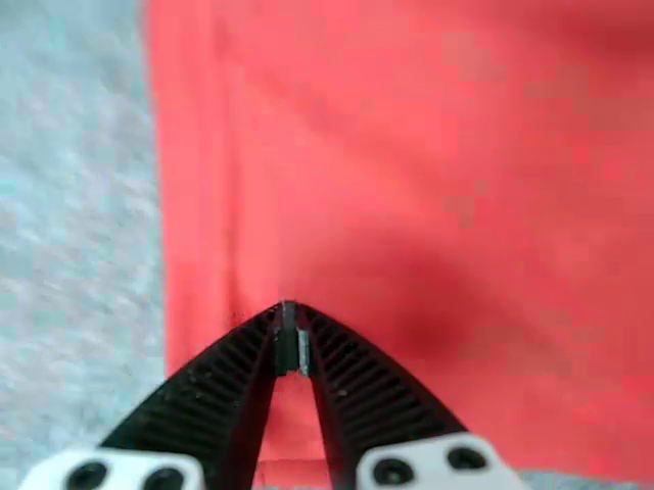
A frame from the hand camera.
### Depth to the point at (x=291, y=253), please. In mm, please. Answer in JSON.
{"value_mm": 126}

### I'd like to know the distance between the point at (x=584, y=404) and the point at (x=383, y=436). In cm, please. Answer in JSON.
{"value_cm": 9}

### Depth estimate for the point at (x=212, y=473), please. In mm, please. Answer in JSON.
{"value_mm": 74}

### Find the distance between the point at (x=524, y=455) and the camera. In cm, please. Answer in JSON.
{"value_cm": 14}

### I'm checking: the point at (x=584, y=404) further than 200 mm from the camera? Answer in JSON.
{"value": false}

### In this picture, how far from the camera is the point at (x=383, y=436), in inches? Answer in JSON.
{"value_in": 3}

